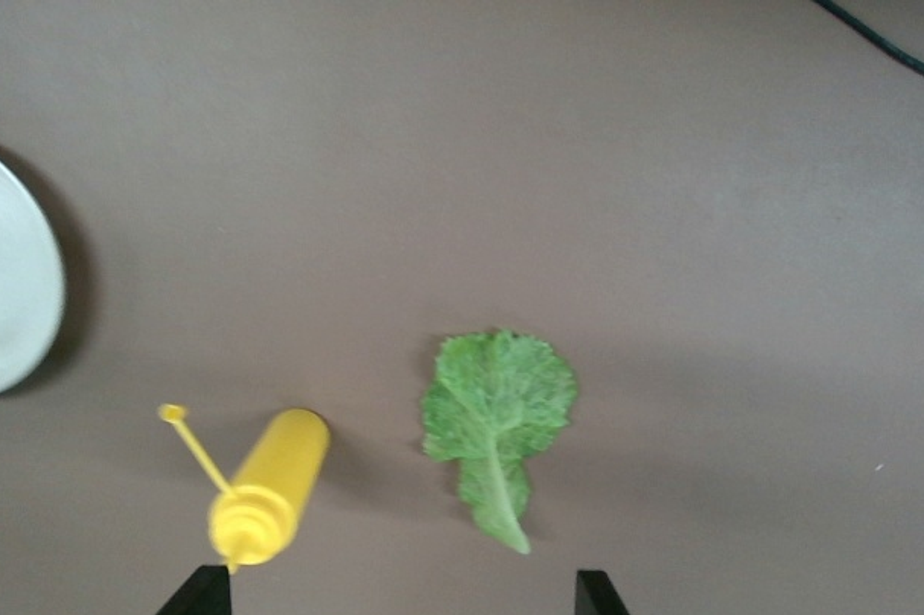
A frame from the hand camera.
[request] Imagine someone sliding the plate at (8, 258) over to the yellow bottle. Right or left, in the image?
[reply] Right
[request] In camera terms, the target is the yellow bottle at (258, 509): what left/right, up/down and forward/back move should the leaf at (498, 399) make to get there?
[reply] 14.4 cm to the left; 5.5 cm down; 11.5 cm back
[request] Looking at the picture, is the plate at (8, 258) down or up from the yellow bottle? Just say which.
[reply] Up
